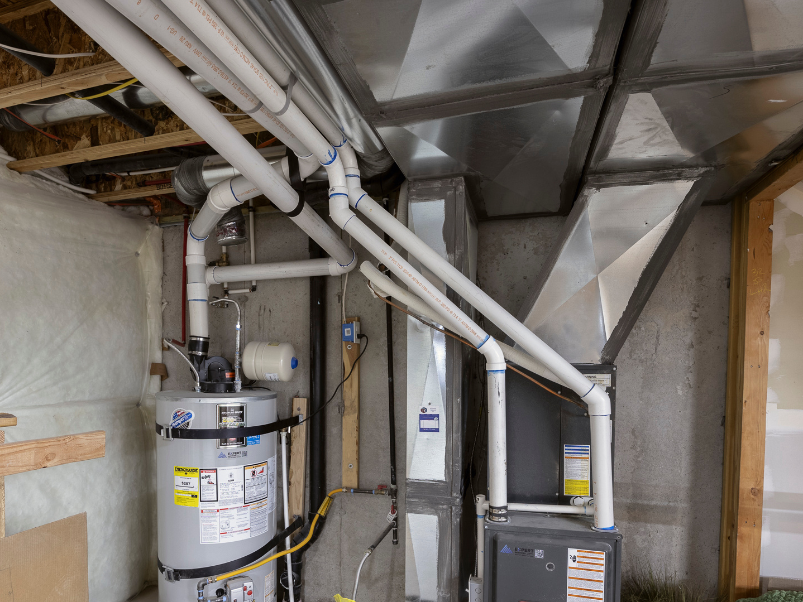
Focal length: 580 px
Can you tell how far the white pvc pipe located at (522,340) is from the camera?
a) 232 centimetres
b) 328 centimetres
c) 164 centimetres
c

How much distance separates the camera from the black pipe located at (317,384)?
a) 525 centimetres
b) 244 centimetres
c) 1129 centimetres
b

Could you tell me how far apart the white pvc pipe located at (522,340) and the black pipe located at (317,384) really are?
a) 55 centimetres
b) 102 centimetres
b

